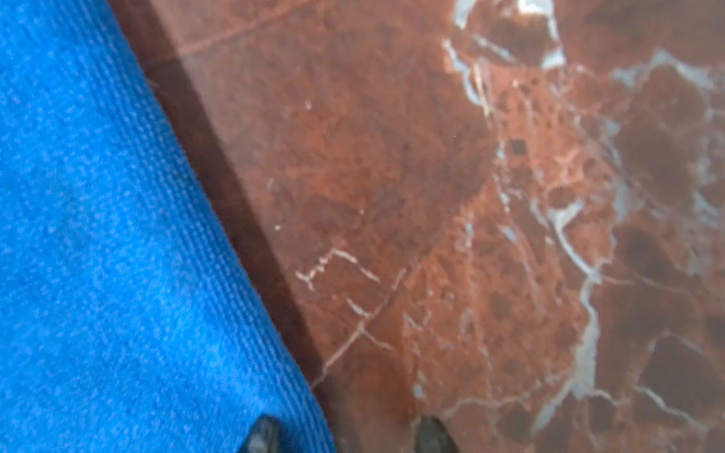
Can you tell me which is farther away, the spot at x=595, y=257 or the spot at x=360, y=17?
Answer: The spot at x=595, y=257.
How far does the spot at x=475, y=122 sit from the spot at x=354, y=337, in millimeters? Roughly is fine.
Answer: 49 mm.
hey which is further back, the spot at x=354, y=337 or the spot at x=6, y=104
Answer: The spot at x=354, y=337.
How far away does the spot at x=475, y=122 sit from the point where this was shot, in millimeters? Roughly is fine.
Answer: 87 mm.
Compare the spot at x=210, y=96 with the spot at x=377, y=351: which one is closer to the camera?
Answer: The spot at x=210, y=96.
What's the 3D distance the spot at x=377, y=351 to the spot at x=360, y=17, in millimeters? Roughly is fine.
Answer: 65 mm.
